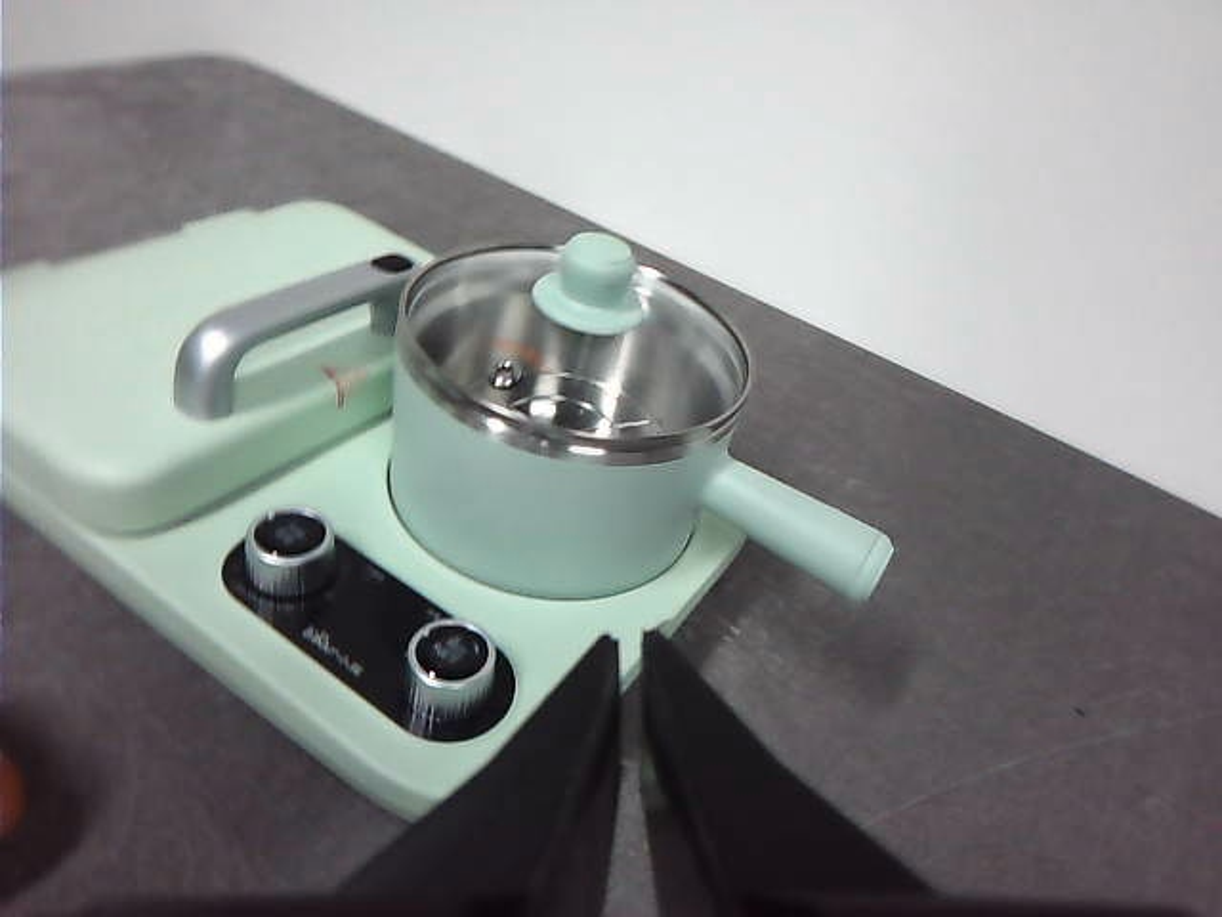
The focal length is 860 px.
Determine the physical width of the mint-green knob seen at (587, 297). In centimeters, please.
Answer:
4.2
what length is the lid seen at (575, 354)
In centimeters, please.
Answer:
15.3
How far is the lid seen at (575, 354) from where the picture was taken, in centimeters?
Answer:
41.3
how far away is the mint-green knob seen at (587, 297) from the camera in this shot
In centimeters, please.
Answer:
36.2
